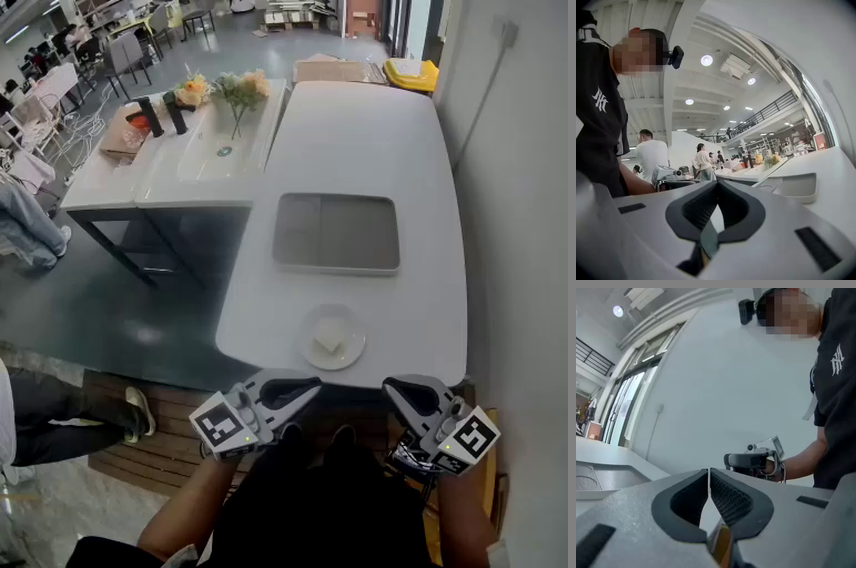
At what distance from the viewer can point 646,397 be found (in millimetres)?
1030

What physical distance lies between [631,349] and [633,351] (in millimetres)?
164

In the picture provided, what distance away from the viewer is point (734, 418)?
2.222ft

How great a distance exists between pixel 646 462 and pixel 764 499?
83.3 cm

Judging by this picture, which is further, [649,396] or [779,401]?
[649,396]

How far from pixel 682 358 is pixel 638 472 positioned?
129.7cm

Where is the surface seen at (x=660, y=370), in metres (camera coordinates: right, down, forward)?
(-0.765, -0.801, 1.115)

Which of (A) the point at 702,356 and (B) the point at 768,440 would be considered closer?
(B) the point at 768,440

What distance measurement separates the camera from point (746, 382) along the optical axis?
0.714m

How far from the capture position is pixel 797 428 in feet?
1.790

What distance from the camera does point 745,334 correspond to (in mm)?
856

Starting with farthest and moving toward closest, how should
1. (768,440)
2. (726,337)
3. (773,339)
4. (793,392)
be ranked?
(726,337)
(773,339)
(793,392)
(768,440)

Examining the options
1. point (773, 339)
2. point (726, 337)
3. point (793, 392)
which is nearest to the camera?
point (793, 392)

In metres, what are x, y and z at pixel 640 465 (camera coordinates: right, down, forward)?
(-0.486, 0.260, 0.523)

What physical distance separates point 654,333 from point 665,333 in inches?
26.27

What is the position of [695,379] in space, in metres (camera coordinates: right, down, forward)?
(-0.189, -0.465, 0.867)

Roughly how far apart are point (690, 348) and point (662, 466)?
144.7 cm

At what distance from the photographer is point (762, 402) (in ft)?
2.125

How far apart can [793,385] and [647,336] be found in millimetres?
5246

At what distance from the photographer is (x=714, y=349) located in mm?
912

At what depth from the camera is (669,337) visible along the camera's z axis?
2.143 meters

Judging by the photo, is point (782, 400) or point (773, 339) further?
point (773, 339)

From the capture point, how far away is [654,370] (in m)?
1.747
